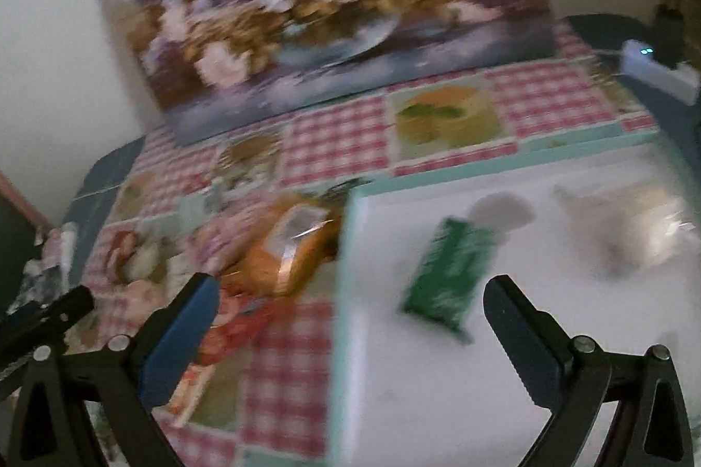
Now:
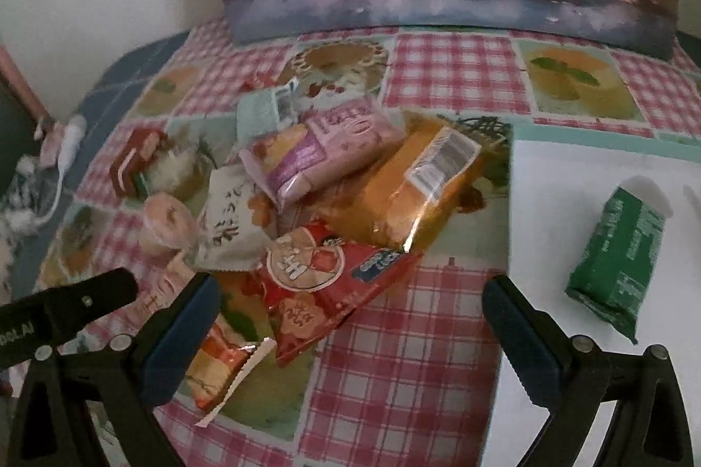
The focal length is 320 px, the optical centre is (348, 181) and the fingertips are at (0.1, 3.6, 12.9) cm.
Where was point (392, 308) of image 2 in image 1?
[285, 334]
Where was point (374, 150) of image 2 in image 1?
[257, 229]
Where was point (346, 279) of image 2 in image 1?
[233, 317]
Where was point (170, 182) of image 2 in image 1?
[145, 271]
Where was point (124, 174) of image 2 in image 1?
[112, 268]
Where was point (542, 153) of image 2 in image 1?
[388, 201]
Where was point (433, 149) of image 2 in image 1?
[280, 225]
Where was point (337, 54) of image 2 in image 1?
[249, 147]
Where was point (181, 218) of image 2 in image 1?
[155, 295]
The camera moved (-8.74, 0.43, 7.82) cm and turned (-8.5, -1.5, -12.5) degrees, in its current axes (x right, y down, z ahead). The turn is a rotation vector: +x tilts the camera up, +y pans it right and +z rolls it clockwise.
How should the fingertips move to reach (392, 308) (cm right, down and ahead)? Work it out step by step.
Match in image 1: (285, 334)
Lens distortion: too large to triangulate
Estimated depth ≈ 16.2 cm
Right of the camera ≈ 2.4 cm
Down from the camera ≈ 6.9 cm
From the fingertips = (right, down, depth) - fingertips = (2.4, 6.9, 16.2) - (0.1, 3.6, 12.9) = (2.3, 3.3, 3.3) cm
Between the fingers? no
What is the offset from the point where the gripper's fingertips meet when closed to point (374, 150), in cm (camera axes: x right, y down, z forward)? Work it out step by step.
Match in image 1: (257, 229)
Lens distortion: small
Corrected for the turn = (257, 229) rotated by (8.5, 1.5, 12.5) degrees = (264, 162)
Disparity in x = 264 - 374 = -110 px
Pixels from centre = 264 - 348 = -84 px
Depth = (focal length × move right - pixels from centre × move ahead) / disparity = (320 × (-8.74) - (-84) × 7.82) / (-110) = (-2796.8 - (-656.88)) / (-110) = -2139.92 / (-110) = 19.5 cm
Right of the camera = (x - centre x) × depth / focal length = (374 - 348) × 19.5 / 320 = 1.6 cm
Down from the camera = (y - centre y) × depth / focal length = (150 - 181) × 19.5 / 320 = -1.9 cm
From the fingertips = (right, down, depth) - fingertips = (1.6, -1.9, 19.5) - (0.1, 3.6, 12.9) = (1.5, -5.5, 6.6) cm
Between the fingers? no
